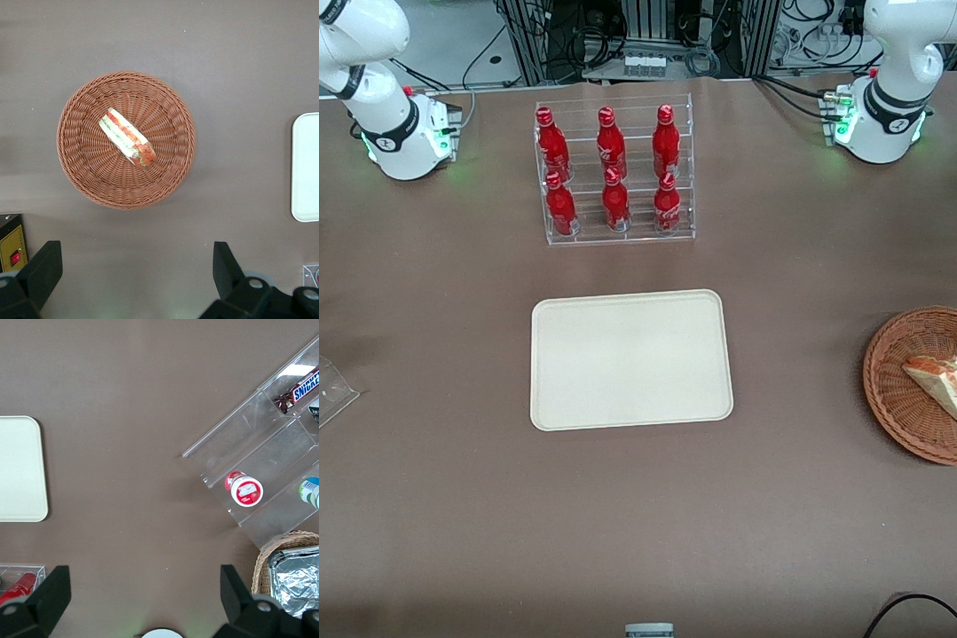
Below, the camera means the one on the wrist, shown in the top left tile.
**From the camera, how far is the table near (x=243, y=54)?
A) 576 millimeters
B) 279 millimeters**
A

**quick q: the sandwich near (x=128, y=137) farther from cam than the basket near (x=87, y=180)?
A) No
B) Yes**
A

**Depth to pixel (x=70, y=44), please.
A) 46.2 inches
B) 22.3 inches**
B

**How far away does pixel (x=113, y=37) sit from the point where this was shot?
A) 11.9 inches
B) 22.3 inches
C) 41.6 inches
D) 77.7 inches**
B

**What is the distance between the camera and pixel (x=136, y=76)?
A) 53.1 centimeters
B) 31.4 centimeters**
A

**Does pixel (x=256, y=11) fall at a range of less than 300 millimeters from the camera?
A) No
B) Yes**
A

